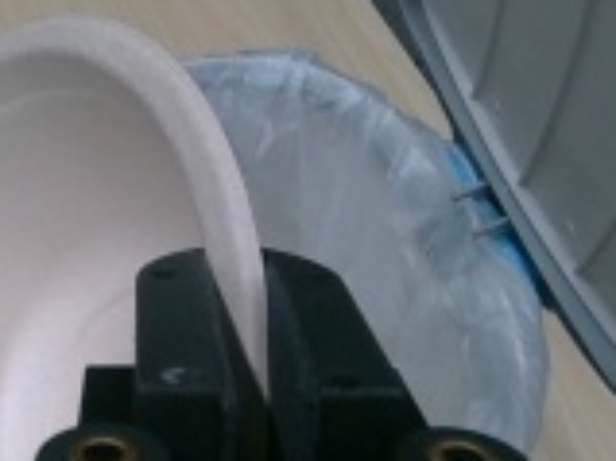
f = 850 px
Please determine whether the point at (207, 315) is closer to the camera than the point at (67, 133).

yes

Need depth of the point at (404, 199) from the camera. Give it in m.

0.304

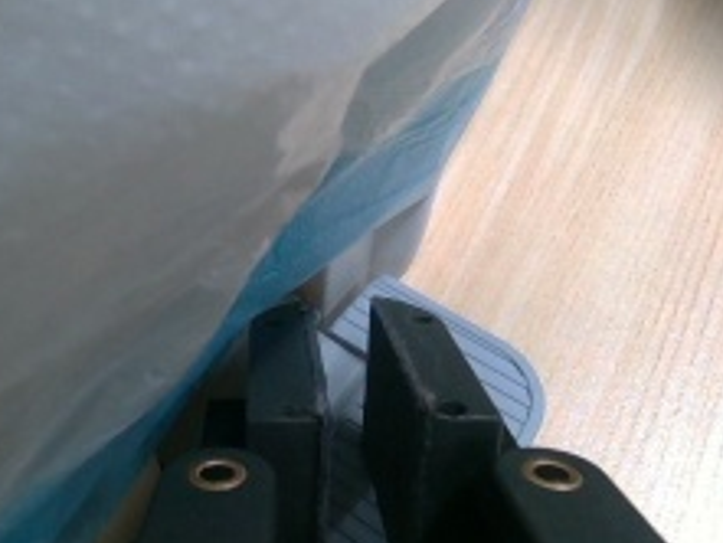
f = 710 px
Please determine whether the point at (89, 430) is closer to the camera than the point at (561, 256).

yes

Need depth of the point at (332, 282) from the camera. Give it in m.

0.114

